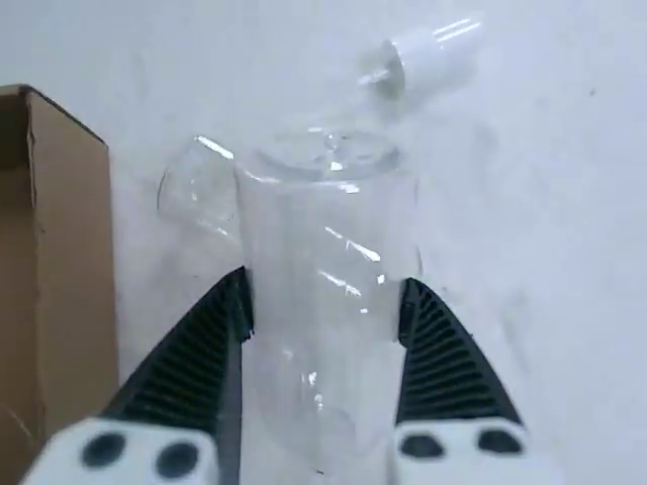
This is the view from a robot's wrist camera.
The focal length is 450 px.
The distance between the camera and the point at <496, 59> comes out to 21.4 cm.
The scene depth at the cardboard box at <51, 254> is 15.7 cm.
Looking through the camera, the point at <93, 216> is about 19.0 cm away.
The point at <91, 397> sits 16.8 cm from the camera.
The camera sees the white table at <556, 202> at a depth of 19.7 cm.
